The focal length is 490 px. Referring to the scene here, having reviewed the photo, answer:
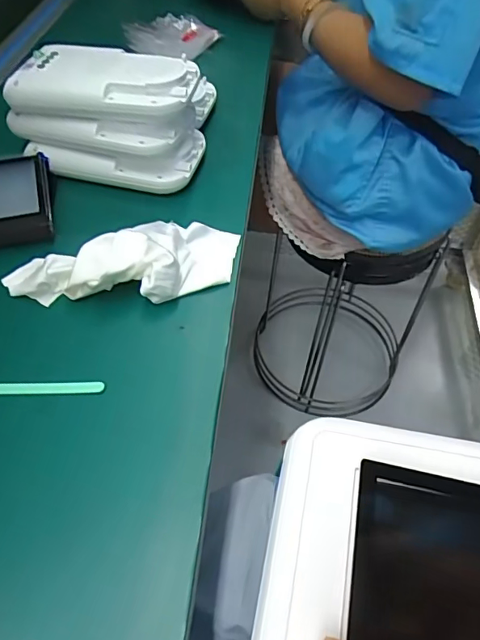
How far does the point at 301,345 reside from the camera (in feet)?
4.090

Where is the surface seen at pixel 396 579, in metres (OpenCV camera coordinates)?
(0.058, 0.097, 0.180)

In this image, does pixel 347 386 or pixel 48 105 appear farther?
pixel 347 386

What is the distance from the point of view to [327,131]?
0.687 metres

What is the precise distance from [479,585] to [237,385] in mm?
1022

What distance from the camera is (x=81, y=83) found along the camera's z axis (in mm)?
408

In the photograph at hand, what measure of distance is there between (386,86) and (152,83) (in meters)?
0.284

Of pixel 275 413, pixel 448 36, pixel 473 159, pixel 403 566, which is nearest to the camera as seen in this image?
pixel 403 566

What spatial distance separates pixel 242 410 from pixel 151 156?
83.4cm

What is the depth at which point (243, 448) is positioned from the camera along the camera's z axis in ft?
3.783

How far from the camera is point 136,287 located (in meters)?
0.363

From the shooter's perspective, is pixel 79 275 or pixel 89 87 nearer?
pixel 79 275

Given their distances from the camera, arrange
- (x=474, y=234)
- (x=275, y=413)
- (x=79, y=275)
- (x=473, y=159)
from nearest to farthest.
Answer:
(x=79, y=275) < (x=473, y=159) < (x=275, y=413) < (x=474, y=234)

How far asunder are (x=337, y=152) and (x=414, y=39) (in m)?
0.184

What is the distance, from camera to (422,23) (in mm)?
480

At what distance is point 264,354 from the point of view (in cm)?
122.6

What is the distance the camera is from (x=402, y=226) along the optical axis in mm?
719

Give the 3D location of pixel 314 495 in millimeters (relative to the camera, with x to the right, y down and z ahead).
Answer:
(23, 53, 146)

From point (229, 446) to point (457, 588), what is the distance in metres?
1.003

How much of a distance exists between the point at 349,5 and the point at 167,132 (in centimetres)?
37.2

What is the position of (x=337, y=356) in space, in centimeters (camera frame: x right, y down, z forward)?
(25.9, 9.8, 129.0)

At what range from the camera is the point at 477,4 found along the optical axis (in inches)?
17.90

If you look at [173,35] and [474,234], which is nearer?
[173,35]
